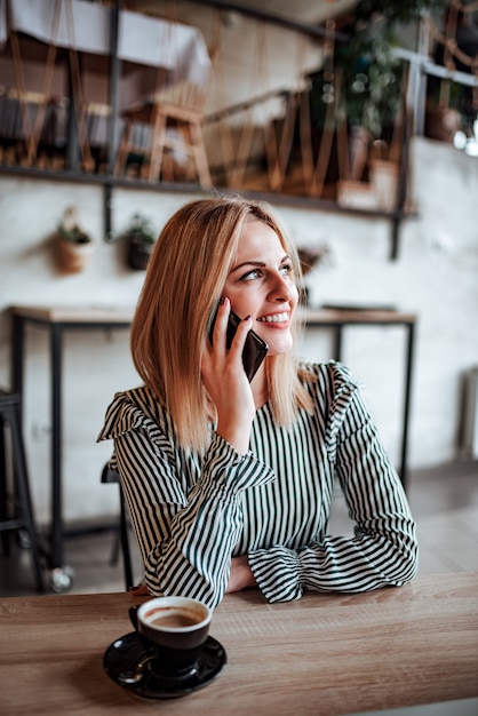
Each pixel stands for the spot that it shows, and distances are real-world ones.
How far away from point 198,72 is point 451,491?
293 cm

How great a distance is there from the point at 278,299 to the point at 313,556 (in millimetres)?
469

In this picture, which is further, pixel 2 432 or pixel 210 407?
pixel 2 432

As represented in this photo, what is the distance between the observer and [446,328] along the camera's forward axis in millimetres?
4625

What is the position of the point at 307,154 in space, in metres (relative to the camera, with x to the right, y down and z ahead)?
(0.49, -1.46, 4.71)

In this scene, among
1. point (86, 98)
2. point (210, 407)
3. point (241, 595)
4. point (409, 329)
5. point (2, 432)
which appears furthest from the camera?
point (86, 98)

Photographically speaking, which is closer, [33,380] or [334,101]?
[33,380]

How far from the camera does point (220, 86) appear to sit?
7645mm

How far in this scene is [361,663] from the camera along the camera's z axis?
762 millimetres

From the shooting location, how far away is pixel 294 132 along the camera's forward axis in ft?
17.2

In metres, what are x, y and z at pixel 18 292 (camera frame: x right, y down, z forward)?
(-1.04, -0.31, 3.10)

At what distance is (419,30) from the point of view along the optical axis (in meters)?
4.32

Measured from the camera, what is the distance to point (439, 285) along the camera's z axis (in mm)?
4535

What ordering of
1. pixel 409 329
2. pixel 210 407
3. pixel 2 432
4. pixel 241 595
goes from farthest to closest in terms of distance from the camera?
pixel 409 329 > pixel 2 432 > pixel 210 407 > pixel 241 595

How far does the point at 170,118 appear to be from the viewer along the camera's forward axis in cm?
465

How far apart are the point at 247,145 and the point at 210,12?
1.58 meters

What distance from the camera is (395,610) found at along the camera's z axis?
3.05 feet

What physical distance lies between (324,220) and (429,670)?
11.3 feet

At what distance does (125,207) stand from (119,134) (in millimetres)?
1602

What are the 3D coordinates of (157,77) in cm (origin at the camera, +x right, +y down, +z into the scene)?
(-48, -166, 388)

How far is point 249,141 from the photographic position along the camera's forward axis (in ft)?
24.1

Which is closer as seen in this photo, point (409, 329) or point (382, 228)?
point (409, 329)

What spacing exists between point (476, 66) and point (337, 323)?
9.14 ft
